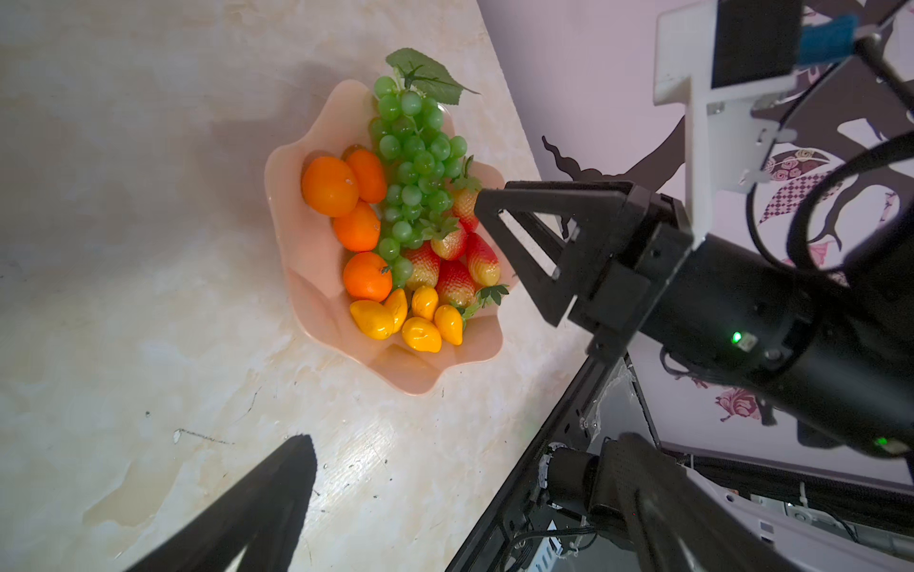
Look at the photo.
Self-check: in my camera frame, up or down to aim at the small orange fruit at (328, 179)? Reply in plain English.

Pointing the TCP at the small orange fruit at (328, 179) means moving it in the image up.

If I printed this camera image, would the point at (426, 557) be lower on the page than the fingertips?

Yes.

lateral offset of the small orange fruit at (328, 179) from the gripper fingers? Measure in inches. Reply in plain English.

Measured left/right from the fingertips, the small orange fruit at (328, 179) sits 3.8 in to the left.

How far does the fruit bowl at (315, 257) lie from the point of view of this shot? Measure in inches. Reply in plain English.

The depth of the fruit bowl is 9.8 in.

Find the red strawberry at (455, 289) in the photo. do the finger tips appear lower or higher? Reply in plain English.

In the photo, the finger tips appear lower than the red strawberry at (455, 289).

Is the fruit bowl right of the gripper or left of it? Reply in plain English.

Measured against the claw, the fruit bowl lies left.

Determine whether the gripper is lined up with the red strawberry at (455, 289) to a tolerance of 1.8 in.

No

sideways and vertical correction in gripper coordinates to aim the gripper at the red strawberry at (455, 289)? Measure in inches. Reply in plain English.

Aligning the claw with the red strawberry at (455, 289) in the end effector's frame takes 0.2 in to the left and 2.6 in down.

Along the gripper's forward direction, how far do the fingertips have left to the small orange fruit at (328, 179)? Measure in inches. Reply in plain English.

The remaining forward travel before the fingers are even with the small orange fruit at (328, 179) is 6.9 in.

